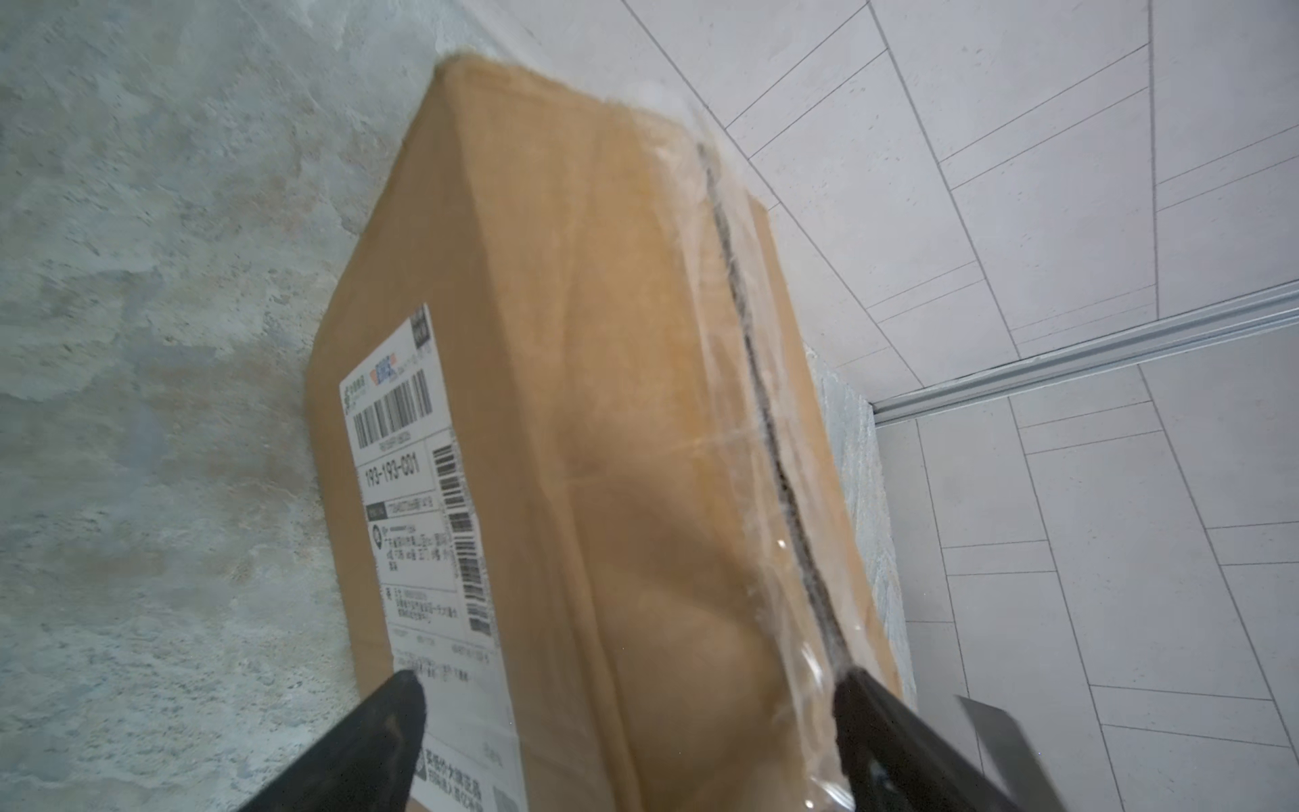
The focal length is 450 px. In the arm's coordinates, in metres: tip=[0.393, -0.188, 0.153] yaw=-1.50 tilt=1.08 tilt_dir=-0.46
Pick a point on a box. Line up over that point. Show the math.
Box: pixel (588, 517)
Where the gripper would land: (623, 696)
Offset right in the picture: about -0.023 m
Offset up in the picture: about 0.029 m
Picture right, in the arm's axes = (cos(yaw), sin(yaw)) = (cos(-1.50), sin(-1.50)) = (0.071, -0.997)
Picture up, in the arm's axes = (-sin(yaw), cos(yaw)) = (0.997, 0.071)
Move = offset right * picture right + offset up * picture up = -0.023 * (0.071, -0.997) + 0.029 * (0.997, 0.071) = (0.027, 0.025) m
Target = tip + move = (0.393, -0.188) + (0.027, 0.025) = (0.420, -0.163) m
Length of the move = sqrt(0.027^2 + 0.025^2) = 0.037 m
Lined up before moving (within 0.02 m)? 0.037 >= 0.02, so no
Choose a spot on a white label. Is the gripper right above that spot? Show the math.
White label: pixel (426, 545)
Where the gripper would land: (623, 696)
Offset right in the picture: about -0.030 m
Offset up in the picture: about 0.030 m
Picture right, in the arm's axes = (cos(yaw), sin(yaw)) = (cos(-1.50), sin(-1.50)) = (0.071, -0.997)
Picture up, in the arm's axes = (-sin(yaw), cos(yaw)) = (0.997, 0.071)
Move = offset right * picture right + offset up * picture up = -0.030 * (0.071, -0.997) + 0.030 * (0.997, 0.071) = (0.028, 0.032) m
Target = tip + move = (0.393, -0.188) + (0.028, 0.032) = (0.421, -0.156) m
Length of the move = sqrt(0.028^2 + 0.032^2) = 0.043 m
Lined up (within 0.02 m)? 0.043 >= 0.02, so no
